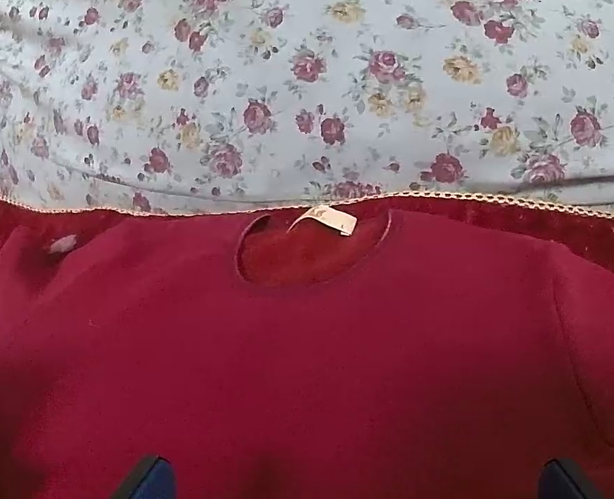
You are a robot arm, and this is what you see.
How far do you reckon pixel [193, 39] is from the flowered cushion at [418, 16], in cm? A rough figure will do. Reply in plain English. Taking depth into account, pixel [193, 39] and the flowered cushion at [418, 16] are 20 centimetres apart.
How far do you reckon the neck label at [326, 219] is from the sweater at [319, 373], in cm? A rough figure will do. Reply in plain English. Taking depth into account, the neck label at [326, 219] and the sweater at [319, 373] are 13 centimetres apart.
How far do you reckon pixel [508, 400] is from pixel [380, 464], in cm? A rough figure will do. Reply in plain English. Taking depth into account, pixel [508, 400] and pixel [380, 464] are 6 centimetres apart.
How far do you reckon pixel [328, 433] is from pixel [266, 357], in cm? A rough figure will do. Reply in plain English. Taking depth into account, pixel [328, 433] and pixel [266, 357] are 5 centimetres apart.
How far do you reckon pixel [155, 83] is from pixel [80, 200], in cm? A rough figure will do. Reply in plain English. Taking depth into account, pixel [155, 83] and pixel [80, 200] are 16 centimetres apart.
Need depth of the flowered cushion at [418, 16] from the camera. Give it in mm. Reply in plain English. Looking through the camera, the flowered cushion at [418, 16] is about 300 millimetres away.
